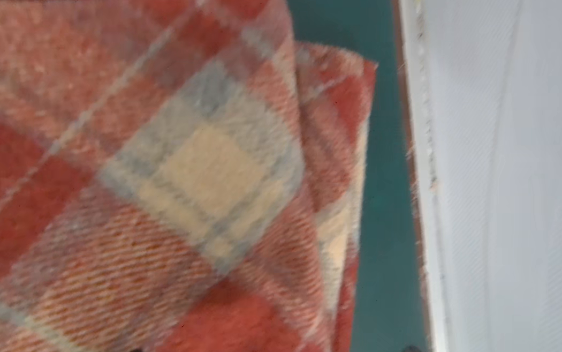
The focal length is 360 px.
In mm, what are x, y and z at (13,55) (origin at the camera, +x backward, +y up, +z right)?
(-86, 28, -68)

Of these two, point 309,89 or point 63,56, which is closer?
point 63,56

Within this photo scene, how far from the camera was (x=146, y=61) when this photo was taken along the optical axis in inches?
3.95

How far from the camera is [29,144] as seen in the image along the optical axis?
0.09 m

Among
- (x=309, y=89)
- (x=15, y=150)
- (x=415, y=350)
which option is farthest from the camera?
(x=309, y=89)

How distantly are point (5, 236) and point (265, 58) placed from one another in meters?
0.09

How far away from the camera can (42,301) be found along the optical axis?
0.09 metres

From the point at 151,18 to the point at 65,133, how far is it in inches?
1.50

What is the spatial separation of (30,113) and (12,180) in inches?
0.66

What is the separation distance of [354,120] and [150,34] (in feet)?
0.26

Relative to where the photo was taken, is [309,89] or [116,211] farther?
[309,89]

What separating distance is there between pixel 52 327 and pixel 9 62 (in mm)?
64

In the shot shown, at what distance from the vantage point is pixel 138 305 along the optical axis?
101 mm

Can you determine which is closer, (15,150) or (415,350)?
(15,150)

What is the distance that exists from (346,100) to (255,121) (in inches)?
1.67

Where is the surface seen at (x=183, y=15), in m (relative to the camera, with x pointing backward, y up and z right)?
(-0.103, 0.044, -0.029)

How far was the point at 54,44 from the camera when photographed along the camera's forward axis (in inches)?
3.56

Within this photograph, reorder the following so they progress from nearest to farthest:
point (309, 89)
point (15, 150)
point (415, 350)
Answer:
point (15, 150), point (415, 350), point (309, 89)

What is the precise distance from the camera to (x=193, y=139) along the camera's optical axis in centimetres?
10.6

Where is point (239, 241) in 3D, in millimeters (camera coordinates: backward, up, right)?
(-114, -19, -13)

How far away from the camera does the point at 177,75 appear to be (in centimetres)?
10.4

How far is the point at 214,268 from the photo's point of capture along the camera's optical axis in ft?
0.36

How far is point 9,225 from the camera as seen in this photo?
8.8 centimetres
